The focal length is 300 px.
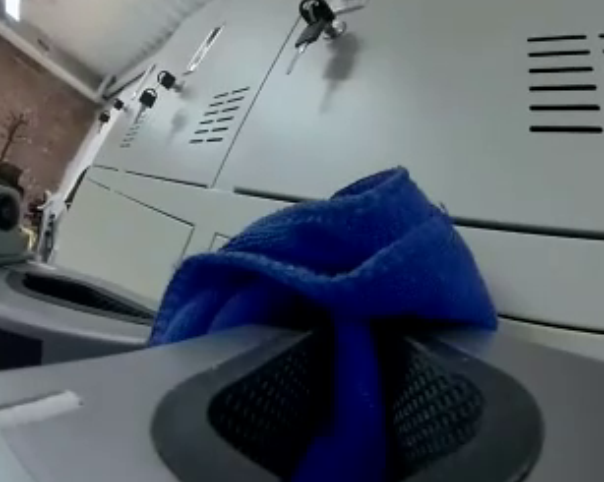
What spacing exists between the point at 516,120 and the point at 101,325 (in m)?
0.177

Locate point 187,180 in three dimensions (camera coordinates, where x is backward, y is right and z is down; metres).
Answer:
(-0.257, -0.102, -0.050)

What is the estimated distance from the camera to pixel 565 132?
83 mm

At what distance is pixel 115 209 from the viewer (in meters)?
0.365

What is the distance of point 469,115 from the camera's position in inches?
4.41

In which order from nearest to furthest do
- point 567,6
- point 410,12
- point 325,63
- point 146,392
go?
1. point 146,392
2. point 567,6
3. point 410,12
4. point 325,63

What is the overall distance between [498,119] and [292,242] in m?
0.101

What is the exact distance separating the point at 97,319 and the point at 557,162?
0.582 feet

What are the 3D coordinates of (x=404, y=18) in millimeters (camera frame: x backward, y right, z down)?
(-152, 66, -146)

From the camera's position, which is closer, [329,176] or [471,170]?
[471,170]

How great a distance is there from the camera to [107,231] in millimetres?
358

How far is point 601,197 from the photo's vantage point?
7.3cm

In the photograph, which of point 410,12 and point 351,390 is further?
point 410,12

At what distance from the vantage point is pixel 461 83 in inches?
4.62

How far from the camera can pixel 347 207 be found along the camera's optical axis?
0.090 metres

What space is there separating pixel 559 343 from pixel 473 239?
0.047 meters

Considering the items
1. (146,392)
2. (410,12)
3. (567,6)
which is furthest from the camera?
(410,12)

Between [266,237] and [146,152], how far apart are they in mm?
341

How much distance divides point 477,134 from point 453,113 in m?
0.018

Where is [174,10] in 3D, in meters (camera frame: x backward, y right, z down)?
(-1.974, -1.180, -1.845)

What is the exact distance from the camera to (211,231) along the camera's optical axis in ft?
0.684

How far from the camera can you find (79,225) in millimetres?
476

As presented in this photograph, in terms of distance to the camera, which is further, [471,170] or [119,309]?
[119,309]
